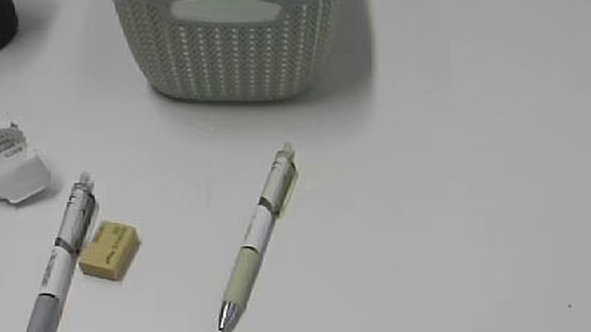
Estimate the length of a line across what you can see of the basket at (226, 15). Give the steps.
Physical span ≈ 13.2 cm
Opposite edges: (120, 18), (334, 18)
Span in the image = 334 - 120 = 214 px
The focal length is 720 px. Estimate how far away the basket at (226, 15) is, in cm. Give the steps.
Depth = focal length * physical span / span in the image = 720 * 13.2 / 214 = 44.4 cm
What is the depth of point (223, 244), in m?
0.423
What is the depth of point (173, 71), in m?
0.469
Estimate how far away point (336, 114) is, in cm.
49.4
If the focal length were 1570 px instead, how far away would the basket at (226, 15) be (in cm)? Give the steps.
Depth = focal length * physical span / span in the image = 1570 * 13.2 / 214 = 96.8 cm
